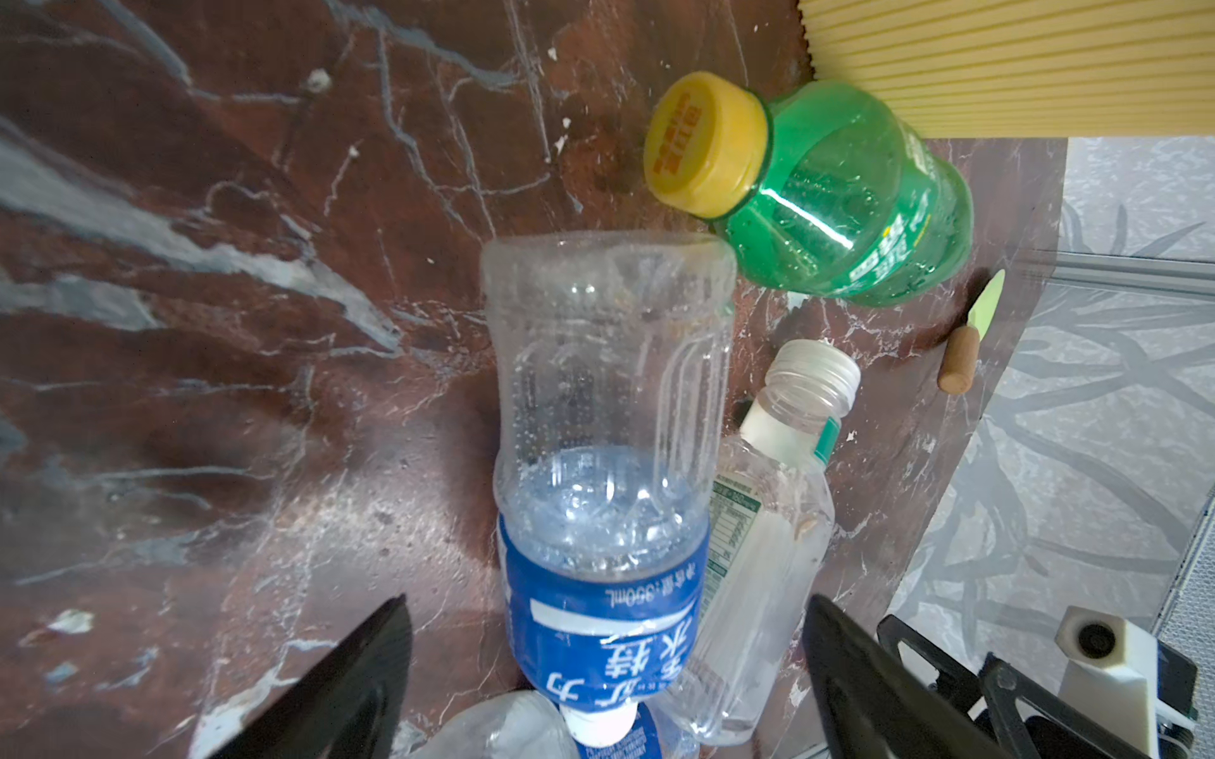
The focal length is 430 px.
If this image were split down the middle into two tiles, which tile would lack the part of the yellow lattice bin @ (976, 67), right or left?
left
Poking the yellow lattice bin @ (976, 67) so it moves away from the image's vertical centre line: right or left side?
left
